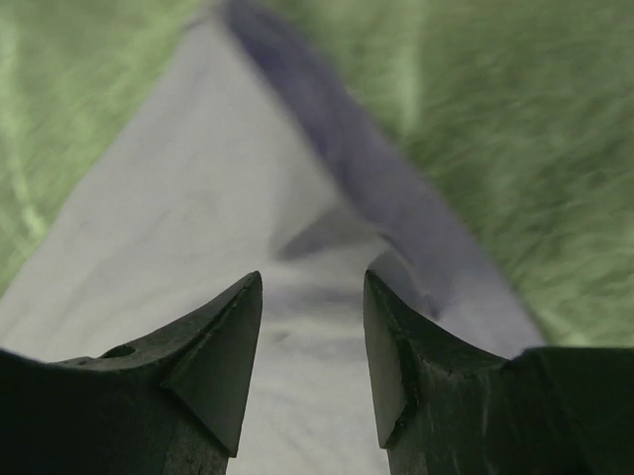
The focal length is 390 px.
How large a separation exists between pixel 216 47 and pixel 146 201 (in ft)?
0.272

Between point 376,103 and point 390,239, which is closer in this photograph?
point 376,103

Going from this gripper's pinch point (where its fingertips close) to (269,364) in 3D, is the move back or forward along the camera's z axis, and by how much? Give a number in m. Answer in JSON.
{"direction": "forward", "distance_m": 0.058}

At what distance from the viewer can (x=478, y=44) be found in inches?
4.40

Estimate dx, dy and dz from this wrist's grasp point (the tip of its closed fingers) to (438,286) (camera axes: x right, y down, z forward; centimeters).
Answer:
(5.0, 0.1, 0.2)

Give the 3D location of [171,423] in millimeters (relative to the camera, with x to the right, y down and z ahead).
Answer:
(-26, 32, 65)

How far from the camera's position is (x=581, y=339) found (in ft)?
0.466

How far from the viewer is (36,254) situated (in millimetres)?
238

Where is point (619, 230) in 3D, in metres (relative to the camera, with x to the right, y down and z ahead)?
(0.093, -0.002, 0.121)

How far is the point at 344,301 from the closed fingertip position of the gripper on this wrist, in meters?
0.028

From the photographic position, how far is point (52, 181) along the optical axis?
203 mm

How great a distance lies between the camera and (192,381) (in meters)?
0.074

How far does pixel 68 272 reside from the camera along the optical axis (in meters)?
0.234

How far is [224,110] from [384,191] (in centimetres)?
6.9

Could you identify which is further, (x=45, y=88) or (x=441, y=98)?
(x=45, y=88)

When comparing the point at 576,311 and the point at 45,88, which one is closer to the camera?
the point at 576,311

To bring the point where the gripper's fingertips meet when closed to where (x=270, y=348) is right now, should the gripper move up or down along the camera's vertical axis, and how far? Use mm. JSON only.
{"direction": "down", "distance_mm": 40}

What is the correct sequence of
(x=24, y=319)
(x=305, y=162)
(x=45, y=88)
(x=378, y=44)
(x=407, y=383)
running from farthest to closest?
(x=24, y=319) > (x=45, y=88) > (x=305, y=162) > (x=378, y=44) > (x=407, y=383)

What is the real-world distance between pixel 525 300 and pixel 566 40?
0.283 ft

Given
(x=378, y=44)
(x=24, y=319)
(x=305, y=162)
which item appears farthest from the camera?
(x=24, y=319)

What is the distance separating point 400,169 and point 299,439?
17.7 cm

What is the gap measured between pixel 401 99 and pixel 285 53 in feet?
0.139

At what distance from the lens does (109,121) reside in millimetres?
171

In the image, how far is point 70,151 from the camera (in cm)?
18.8

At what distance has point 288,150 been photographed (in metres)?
0.147

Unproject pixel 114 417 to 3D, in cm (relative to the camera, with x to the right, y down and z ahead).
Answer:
(-2.9, 2.5, 5.3)

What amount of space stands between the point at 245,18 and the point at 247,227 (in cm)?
8.1
